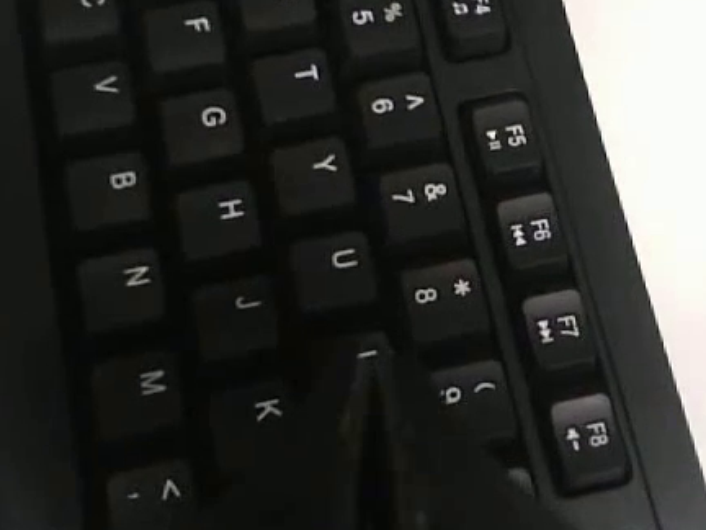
What's the depth to point column 144, row 198?
(A) 15.0 cm
(B) 9.4 cm
(C) 5.9 cm
(D) 3.7 cm
Answer: A
please estimate depth for point column 337, row 432
(A) 9.1 cm
(B) 4.4 cm
(C) 2.1 cm
(D) 1.0 cm
Answer: A
Based on this photo, what's the distance between point column 257, row 324 and point column 44, row 94?
(A) 12.9 cm
(B) 6.1 cm
(C) 27.2 cm
(D) 2.9 cm
Answer: B
What distance separates point column 631, row 251 from the camera?
(A) 15.2 cm
(B) 145.3 cm
(C) 68.5 cm
(D) 32.3 cm
Answer: A
Work out how far point column 631, row 251 is from point column 337, row 432.
(A) 4.2 cm
(B) 8.5 cm
(C) 33.7 cm
(D) 16.9 cm
Answer: B
In this picture, how far from the camera is point column 44, row 94?
(A) 1.6 cm
(B) 7.3 cm
(C) 15.4 cm
(D) 3.5 cm
Answer: C
What's the range from the camera to point column 61, row 267?
(A) 3.7 cm
(B) 7.4 cm
(C) 14.8 cm
(D) 1.8 cm
Answer: C
